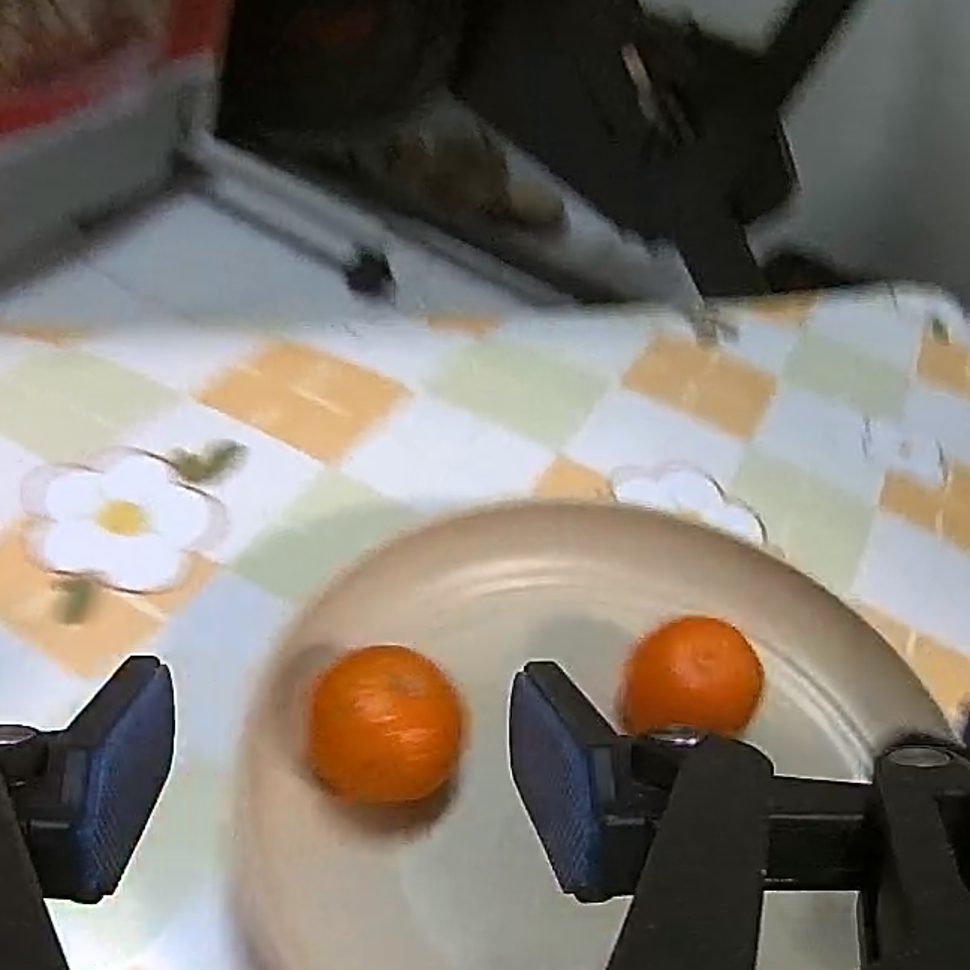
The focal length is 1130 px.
Input: Would you mind estimating how wide the bigger orange located at [386, 716] is?
Output: ~3.6 cm
Input: Estimate depth: the beige plate.
Output: ~24.4 cm
Input: I'd like to know the distance between the bigger orange located at [386, 716] and the beige plate located at [445, 898].
Output: ~4.7 cm
